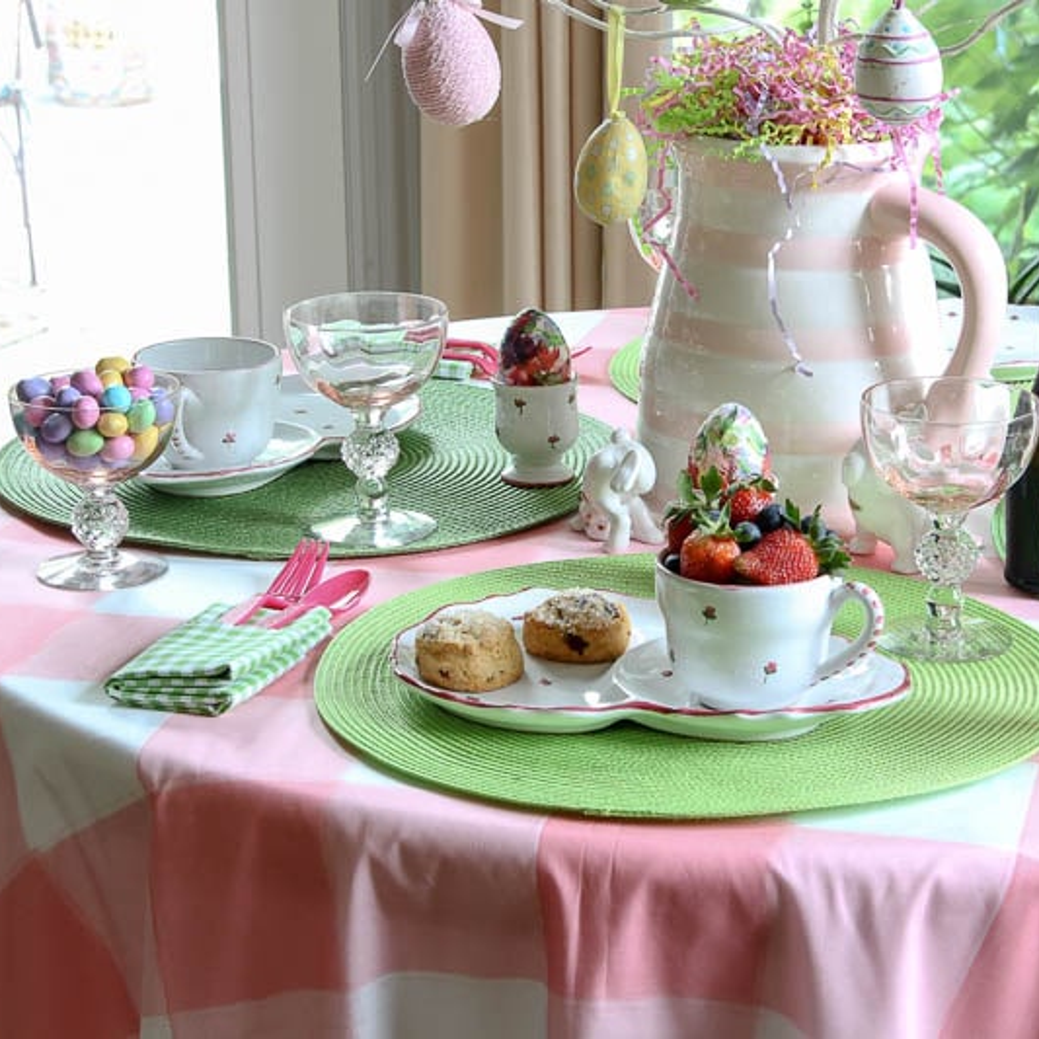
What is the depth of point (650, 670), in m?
1.288
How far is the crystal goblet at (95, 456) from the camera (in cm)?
152.6
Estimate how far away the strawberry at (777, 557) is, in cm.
121.8
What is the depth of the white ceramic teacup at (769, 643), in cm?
123.0
